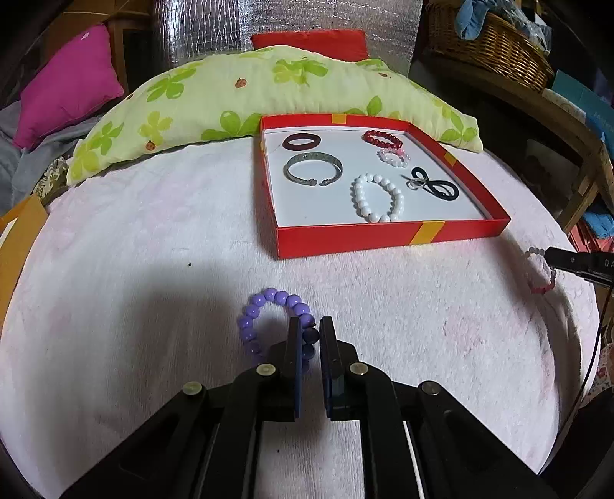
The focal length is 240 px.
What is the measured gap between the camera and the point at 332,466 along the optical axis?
9.4 cm

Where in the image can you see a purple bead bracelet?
(256, 321)

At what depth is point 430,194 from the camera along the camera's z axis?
245 mm

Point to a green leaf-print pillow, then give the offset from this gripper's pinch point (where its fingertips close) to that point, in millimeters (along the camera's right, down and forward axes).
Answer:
(238, 104), offset (-104, -276, 156)

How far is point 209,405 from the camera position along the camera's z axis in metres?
0.064

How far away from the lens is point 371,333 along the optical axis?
14.5 cm

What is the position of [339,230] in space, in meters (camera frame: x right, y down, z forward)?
(0.023, -0.023, 0.163)

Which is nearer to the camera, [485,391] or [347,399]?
[347,399]

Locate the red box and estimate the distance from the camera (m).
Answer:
[388, 234], 0.175 m

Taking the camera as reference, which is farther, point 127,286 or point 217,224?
point 217,224

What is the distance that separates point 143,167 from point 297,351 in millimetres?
361

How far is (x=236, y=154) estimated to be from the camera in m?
0.290

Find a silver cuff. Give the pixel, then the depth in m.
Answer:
(313, 169), 0.256 m

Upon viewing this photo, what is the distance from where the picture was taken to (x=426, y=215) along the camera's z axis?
220 millimetres

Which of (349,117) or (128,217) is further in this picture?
(349,117)

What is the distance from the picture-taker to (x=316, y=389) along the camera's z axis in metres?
0.123

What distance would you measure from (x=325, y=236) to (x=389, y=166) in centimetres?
17.9

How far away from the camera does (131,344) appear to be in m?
0.126

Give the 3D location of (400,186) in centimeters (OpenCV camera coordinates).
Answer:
(10.7, -8.9, 24.8)

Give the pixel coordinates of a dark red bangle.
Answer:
[302,141]

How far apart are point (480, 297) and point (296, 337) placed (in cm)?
16.8

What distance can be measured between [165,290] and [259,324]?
7.9 centimetres

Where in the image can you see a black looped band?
(438, 184)
